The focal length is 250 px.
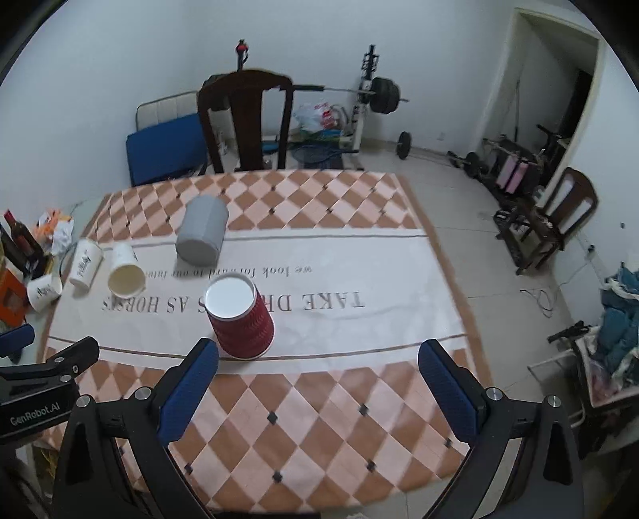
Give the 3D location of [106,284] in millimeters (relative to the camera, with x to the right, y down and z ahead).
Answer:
(-420, 26, 357)

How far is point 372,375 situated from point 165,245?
441mm

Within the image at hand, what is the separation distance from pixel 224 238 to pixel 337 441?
1.282 feet

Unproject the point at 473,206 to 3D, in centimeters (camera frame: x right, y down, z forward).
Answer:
(143.3, -59.7, 188.3)

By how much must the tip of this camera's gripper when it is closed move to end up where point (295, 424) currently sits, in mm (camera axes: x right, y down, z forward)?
(-29, 160, 142)

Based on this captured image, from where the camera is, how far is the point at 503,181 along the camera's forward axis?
1905 millimetres

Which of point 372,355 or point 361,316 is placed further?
point 361,316

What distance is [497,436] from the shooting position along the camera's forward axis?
0.152 feet

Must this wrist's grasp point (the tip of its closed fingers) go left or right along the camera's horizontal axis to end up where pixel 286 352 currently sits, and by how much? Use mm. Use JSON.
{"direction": "left", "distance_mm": 45}

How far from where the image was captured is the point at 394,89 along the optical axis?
1.425 meters

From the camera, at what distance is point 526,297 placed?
131.8 centimetres

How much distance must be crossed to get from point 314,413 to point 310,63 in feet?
7.550

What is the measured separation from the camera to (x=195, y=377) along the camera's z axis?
9.2 centimetres

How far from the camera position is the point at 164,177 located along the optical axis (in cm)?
106.4

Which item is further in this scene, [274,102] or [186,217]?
[274,102]

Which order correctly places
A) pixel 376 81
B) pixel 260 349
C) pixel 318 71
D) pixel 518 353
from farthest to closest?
pixel 318 71 → pixel 376 81 → pixel 518 353 → pixel 260 349

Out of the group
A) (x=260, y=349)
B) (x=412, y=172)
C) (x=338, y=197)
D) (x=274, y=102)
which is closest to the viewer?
(x=260, y=349)

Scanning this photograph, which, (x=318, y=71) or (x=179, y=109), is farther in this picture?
(x=318, y=71)

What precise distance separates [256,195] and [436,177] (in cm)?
219.4

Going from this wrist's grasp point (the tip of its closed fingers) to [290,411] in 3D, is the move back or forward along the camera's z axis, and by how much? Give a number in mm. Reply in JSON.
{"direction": "forward", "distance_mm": 152}

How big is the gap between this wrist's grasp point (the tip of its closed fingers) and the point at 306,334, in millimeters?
226

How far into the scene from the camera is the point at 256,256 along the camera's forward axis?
0.424 meters

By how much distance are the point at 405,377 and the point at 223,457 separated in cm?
27.5

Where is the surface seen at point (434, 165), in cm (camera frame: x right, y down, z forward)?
(126.8, -115.3, 227.5)

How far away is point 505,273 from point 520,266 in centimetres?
19.2

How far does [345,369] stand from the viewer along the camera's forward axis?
32.1 cm

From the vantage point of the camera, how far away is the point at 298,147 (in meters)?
1.803
